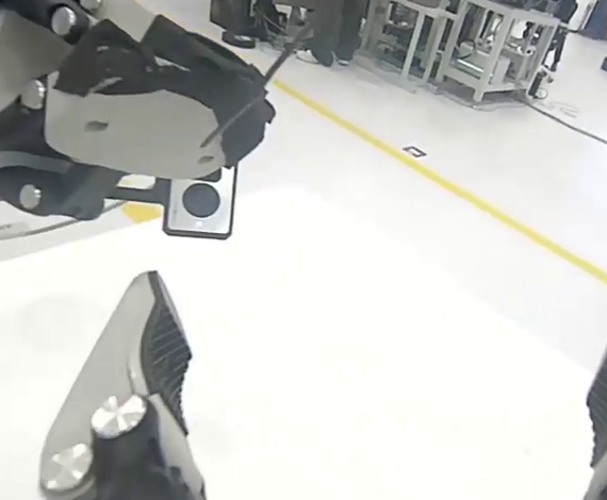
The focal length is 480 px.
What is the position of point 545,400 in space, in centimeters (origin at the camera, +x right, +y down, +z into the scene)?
(29.1, 18.0, 52.1)

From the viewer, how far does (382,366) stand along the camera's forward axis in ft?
1.737

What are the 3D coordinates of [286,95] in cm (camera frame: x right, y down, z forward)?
(-6.9, -102.4, 318.1)

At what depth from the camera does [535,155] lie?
3.209 meters

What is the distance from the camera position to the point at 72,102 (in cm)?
13.0

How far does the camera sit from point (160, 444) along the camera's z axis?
8.5 cm

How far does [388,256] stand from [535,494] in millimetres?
373

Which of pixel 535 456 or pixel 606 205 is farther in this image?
pixel 606 205

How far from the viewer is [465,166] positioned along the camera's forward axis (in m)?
2.813

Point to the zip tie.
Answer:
(269, 77)

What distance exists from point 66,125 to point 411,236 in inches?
79.30

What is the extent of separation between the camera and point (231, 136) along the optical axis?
159 millimetres

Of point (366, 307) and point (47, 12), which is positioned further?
point (366, 307)

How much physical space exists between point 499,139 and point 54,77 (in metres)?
3.635

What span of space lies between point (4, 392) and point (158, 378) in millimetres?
412

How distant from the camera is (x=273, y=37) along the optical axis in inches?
155.26

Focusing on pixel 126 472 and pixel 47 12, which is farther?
pixel 47 12

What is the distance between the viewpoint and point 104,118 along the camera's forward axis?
0.136m
